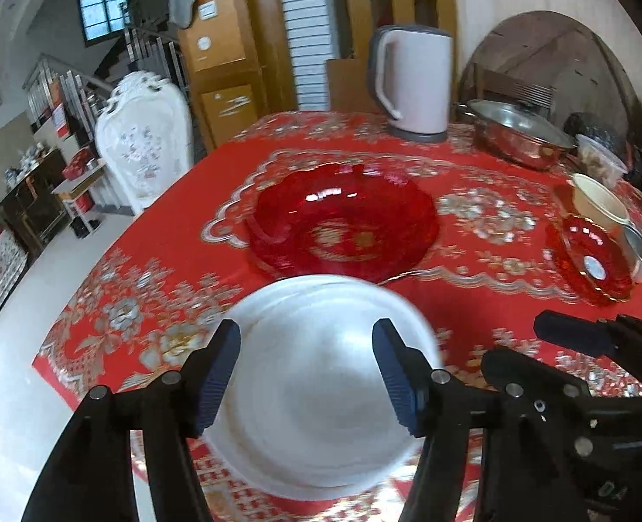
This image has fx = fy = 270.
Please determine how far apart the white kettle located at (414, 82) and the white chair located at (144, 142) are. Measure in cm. 86.7 cm
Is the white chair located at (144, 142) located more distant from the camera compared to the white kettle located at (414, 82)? yes
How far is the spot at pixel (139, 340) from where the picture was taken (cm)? 22.9 cm
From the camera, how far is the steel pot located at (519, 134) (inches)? 14.0 in
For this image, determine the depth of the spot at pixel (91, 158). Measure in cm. 165.5 cm
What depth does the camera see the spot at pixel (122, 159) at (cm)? 77.0 cm
